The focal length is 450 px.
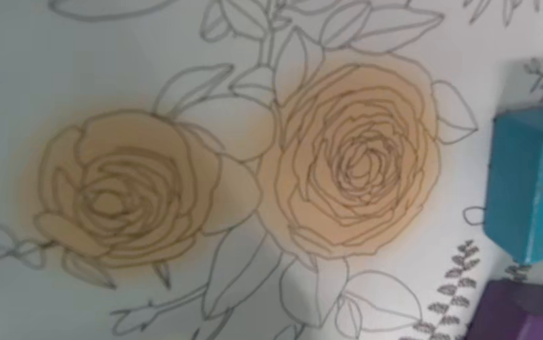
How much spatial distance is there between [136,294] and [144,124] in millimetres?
29

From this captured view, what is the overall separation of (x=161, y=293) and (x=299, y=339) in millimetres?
32

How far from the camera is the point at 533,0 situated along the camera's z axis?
0.285ft

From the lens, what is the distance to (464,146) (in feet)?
0.310

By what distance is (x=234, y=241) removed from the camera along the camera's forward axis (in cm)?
8.7

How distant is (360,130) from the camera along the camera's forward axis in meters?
0.086

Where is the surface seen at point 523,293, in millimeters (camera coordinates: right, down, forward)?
(63, 29, 106)

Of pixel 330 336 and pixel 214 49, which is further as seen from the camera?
pixel 330 336

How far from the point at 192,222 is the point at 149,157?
0.013 meters

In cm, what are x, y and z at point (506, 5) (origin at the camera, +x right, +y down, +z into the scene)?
(4.7, -3.1, 8.6)

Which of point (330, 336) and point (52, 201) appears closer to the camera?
point (52, 201)

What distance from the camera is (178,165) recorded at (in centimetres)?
7.9

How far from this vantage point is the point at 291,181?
0.282ft

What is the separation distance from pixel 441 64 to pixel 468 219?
36mm

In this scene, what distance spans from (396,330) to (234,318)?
0.134 feet

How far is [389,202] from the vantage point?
0.094 m

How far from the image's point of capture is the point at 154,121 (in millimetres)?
76

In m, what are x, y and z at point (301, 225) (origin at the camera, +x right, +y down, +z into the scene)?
(0.007, 0.010, 0.090)

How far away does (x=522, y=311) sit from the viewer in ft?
0.325
